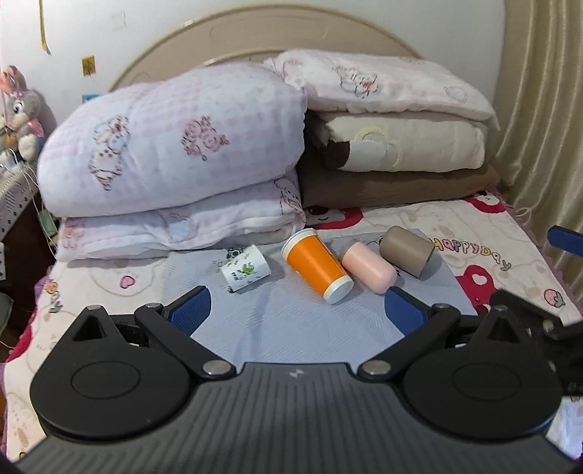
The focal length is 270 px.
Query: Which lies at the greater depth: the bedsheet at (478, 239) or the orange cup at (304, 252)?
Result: The bedsheet
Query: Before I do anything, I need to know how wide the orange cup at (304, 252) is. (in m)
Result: 0.071 meters
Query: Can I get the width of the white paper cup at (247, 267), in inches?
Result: 2.3 inches
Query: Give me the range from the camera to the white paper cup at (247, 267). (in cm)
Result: 50.6 centimeters
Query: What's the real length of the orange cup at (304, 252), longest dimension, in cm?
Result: 15.5 centimeters
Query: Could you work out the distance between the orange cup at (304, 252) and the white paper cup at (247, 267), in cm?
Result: 11.2 centimeters
